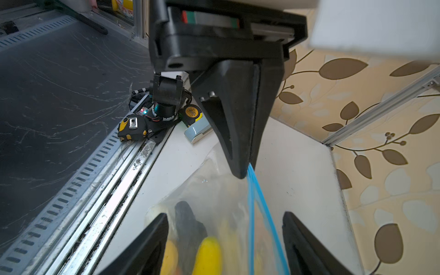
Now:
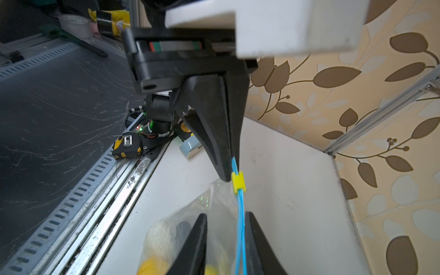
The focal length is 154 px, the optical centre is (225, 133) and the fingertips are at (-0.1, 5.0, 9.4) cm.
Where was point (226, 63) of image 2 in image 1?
[263, 50]
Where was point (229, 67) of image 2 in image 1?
[265, 54]
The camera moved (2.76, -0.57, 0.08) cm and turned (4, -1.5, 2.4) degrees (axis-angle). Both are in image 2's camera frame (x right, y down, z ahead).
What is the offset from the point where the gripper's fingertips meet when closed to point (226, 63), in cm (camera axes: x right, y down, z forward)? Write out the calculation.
Match in image 1: (263, 50)
Lens distortion: small
Corrected for the turn = (263, 50) rotated by (-4, 1.5, -2.4) degrees = (263, 61)
Parallax in x = 263 - 226 = 37 px
Pixels from centre = 263 - 225 = 38 px
Depth = (focal length * move right - pixels from centre * move ahead) / parallax = (154 * 2.76 - 38 * 0.08) / 37 = (425.04 - 3.04) / 37 = 422 / 37 = 11.4 cm
Right of the camera ≈ 0.1 cm
Down from the camera ≈ -4.8 cm
From the fingertips = (right, down, depth) - fingertips = (0.1, -4.8, 11.4) - (-0.1, 5.0, 9.4) = (0.2, -9.8, 2.0) cm
Between the fingers? no
